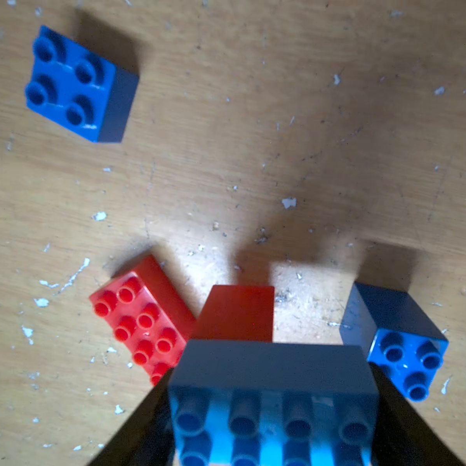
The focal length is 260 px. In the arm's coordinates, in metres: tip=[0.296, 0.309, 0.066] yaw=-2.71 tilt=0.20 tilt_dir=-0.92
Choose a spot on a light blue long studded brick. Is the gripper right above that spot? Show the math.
Light blue long studded brick: at (270, 403)
Where the gripper would land: (263, 380)
Gap right in the image ≈ 0.003 m
Gap up in the image ≈ 0.014 m, after correcting for the viewing angle (in raw pixels, the point is below the landing spot)
Image right, in the arm's axes = (cos(yaw), sin(yaw)) = (cos(-2.71), sin(-2.71)) = (-0.908, -0.418)
Image up, in the arm's axes = (-sin(yaw), cos(yaw)) = (0.418, -0.908)
Move = gap right × image right + gap up × image up = 0.003 × (-0.908, -0.418) + 0.014 × (0.418, -0.908) = (0.003, -0.014) m
New position = tip + move = (0.296, 0.309) + (0.003, -0.014) = (0.299, 0.295) m
Length of the move = √(0.003² + (-0.014)²) = 0.014 m
Lined up (within 0.02 m)? 0.014 < 0.02, so yes
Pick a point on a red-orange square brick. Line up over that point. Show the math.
Red-orange square brick: at (140, 305)
Where the gripper would land: (263, 380)
Gap right in the image ≈ -0.066 m
Gap up in the image ≈ 0.002 m
Image right, in the arm's axes = (cos(yaw), sin(yaw)) = (cos(-2.71), sin(-2.71)) = (-0.908, -0.418)
Image up, in the arm's axes = (-sin(yaw), cos(yaw)) = (0.418, -0.908)
Move = gap right × image right + gap up × image up = -0.066 × (-0.908, -0.418) + 0.002 × (0.418, -0.908) = (0.061, 0.026) m
New position = tip + move = (0.296, 0.309) + (0.061, 0.026) = (0.357, 0.335) m
Length of the move = √(0.061² + 0.026²) = 0.066 m
Lined up before the move (within 0.02 m)? 0.066 ≥ 0.02, so no
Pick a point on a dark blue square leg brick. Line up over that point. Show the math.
Dark blue square leg brick: at (80, 91)
Where the gripper would land: (263, 380)
Gap right in the image ≈ -0.078 m
Gap up in the image ≈ 0.096 m
Image right, in the arm's axes = (cos(yaw), sin(yaw)) = (cos(-2.71), sin(-2.71)) = (-0.908, -0.418)
Image up, in the arm's axes = (-sin(yaw), cos(yaw)) = (0.418, -0.908)
Move = gap right × image right + gap up × image up = -0.078 × (-0.908, -0.418) + 0.096 × (0.418, -0.908) = (0.111, -0.055) m
New position = tip + move = (0.296, 0.309) + (0.111, -0.055) = (0.407, 0.254) m
Length of the move = √(0.111² + (-0.055)²) = 0.124 m
Lined up before the move (within 0.02 m)? 0.124 ≥ 0.02, so no
